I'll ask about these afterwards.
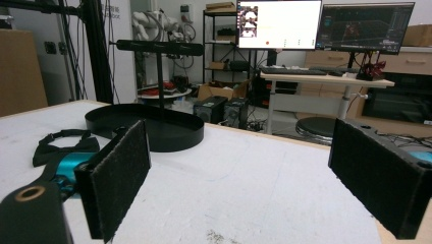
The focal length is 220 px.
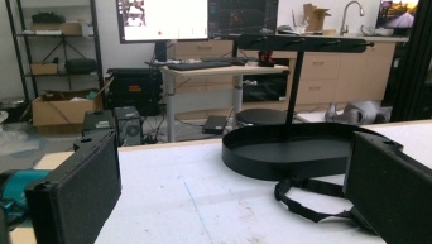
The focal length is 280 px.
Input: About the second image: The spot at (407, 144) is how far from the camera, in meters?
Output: 0.55 m
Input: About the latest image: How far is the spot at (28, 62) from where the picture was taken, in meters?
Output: 2.73 m
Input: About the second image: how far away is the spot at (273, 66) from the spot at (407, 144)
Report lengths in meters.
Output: 1.33 m
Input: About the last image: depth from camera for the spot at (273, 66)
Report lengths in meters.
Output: 1.82 m
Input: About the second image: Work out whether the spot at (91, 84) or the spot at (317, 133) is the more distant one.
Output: the spot at (91, 84)
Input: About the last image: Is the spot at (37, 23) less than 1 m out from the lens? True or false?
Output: false
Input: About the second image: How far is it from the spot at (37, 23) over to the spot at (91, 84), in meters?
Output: 0.73 m
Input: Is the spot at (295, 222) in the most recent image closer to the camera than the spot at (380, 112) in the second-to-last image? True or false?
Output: true
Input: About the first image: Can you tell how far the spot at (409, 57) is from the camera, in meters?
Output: 2.04 m
